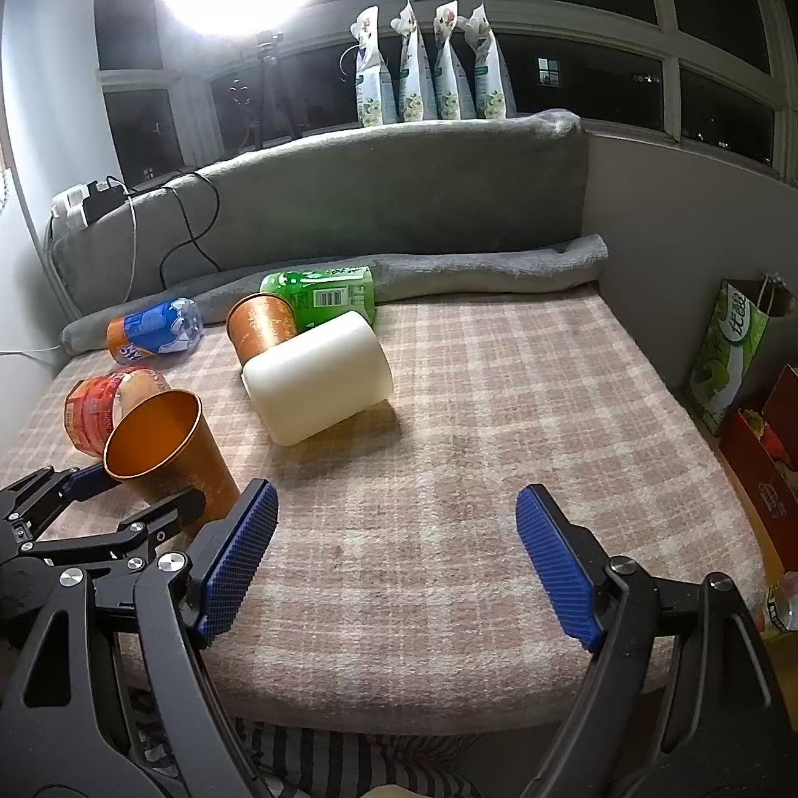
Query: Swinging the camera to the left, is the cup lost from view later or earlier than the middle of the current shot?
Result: later
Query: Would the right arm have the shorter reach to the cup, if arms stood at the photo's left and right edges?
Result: no
